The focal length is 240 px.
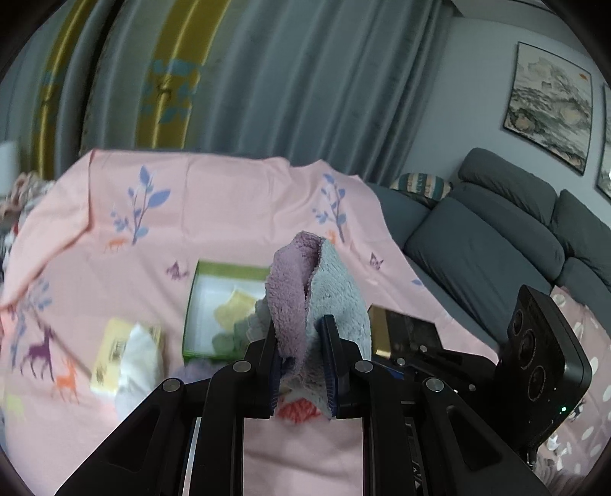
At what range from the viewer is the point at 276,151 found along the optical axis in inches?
40.41

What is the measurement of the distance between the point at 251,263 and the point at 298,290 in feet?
1.535

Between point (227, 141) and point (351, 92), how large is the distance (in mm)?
696

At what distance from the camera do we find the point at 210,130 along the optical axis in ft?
2.664

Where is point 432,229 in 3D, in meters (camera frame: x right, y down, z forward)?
(0.559, -0.134, 0.904)

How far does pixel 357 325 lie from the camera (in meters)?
0.125

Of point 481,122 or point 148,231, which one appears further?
point 481,122

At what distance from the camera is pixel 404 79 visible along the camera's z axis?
3.249 feet

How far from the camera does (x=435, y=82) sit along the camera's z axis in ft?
3.490

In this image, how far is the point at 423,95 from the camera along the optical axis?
3.658 feet

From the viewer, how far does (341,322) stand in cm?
11.8

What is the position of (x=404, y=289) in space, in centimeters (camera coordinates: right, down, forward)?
(31.1, 8.8, 67.4)

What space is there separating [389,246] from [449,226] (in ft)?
1.109

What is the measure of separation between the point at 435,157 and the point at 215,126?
128.6cm

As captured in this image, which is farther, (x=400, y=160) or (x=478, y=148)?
(x=400, y=160)

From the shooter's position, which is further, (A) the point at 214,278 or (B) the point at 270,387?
(A) the point at 214,278

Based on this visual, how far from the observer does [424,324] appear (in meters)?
0.386

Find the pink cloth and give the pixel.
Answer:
(228, 206)
